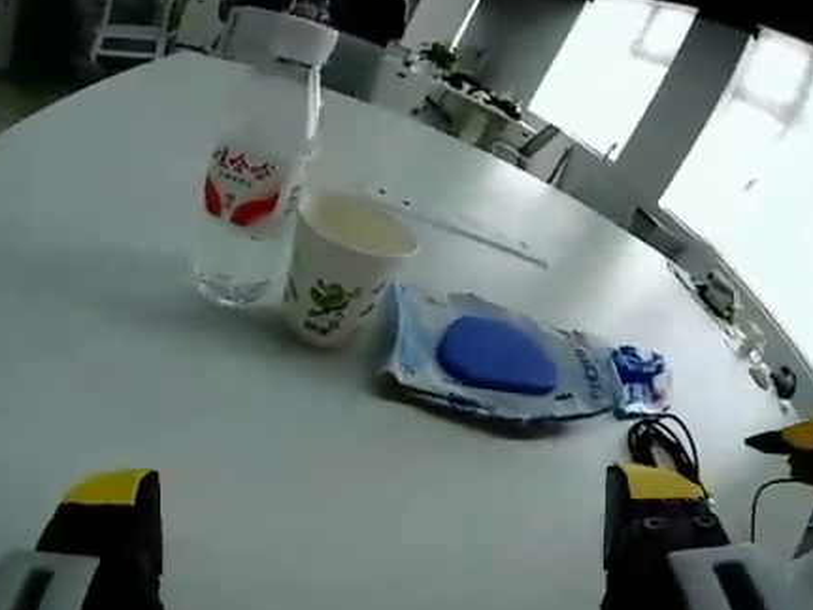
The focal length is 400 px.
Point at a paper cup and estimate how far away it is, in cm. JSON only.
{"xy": [361, 272], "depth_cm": 21.8}
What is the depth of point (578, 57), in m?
3.31
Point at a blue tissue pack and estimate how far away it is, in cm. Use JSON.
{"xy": [470, 357], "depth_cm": 29.0}
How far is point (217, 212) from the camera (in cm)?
19.9
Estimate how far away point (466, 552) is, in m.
0.18
